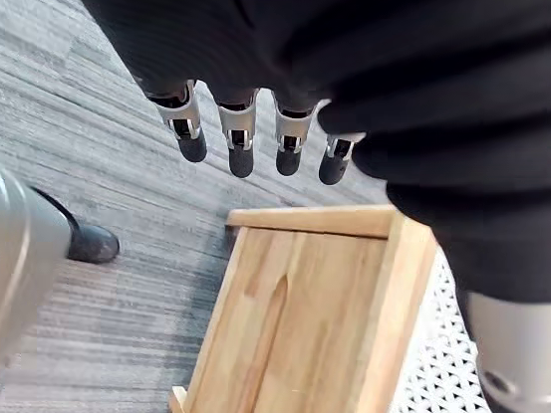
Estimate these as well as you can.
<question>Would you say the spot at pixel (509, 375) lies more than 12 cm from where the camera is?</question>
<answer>No</answer>
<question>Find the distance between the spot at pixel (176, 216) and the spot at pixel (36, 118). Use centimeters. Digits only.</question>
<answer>26.1</answer>
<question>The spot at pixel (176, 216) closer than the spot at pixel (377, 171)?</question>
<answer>No</answer>
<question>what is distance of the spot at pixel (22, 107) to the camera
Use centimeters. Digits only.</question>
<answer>49.4</answer>
